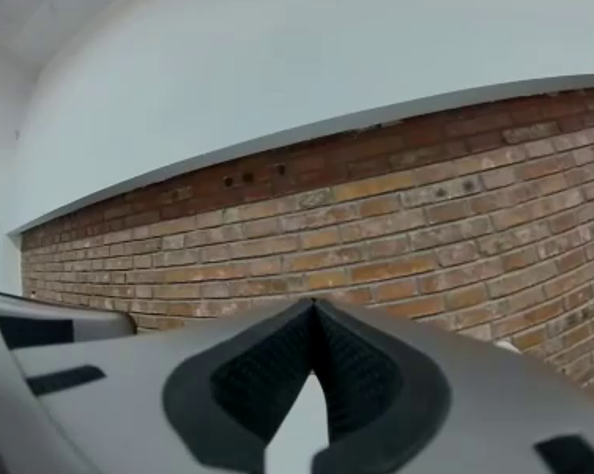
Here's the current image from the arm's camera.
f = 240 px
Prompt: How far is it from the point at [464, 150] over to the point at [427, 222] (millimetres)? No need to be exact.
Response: ~245mm

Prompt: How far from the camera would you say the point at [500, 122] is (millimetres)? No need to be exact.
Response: Its depth is about 521mm.

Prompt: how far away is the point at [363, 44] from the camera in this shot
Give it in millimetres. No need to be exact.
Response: The camera is 516mm from the point at [363, 44].

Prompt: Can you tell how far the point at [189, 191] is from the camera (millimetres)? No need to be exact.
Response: About 842mm.

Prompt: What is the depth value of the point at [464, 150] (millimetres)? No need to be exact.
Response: About 563mm.

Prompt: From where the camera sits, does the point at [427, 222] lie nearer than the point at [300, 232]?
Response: Yes.

